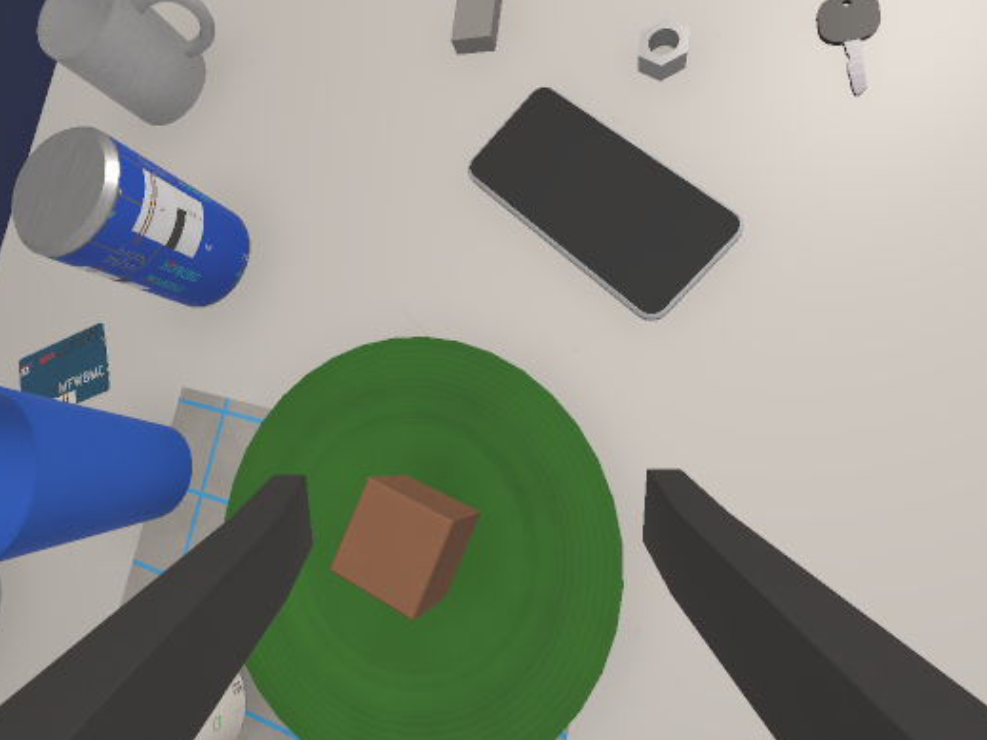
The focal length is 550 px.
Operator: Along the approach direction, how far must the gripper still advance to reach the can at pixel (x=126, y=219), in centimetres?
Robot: About 19.7 cm, forward only.
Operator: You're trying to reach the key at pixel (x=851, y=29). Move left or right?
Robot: The key at pixel (x=851, y=29)? right.
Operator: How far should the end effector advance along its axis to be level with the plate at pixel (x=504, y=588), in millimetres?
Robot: Close to 149 mm.
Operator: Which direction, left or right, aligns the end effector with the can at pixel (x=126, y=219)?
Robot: The answer is left.
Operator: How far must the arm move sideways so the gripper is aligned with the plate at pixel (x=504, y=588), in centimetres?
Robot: Probably 1.7 cm to the right.
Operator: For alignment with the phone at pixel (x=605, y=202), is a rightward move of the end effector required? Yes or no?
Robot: yes
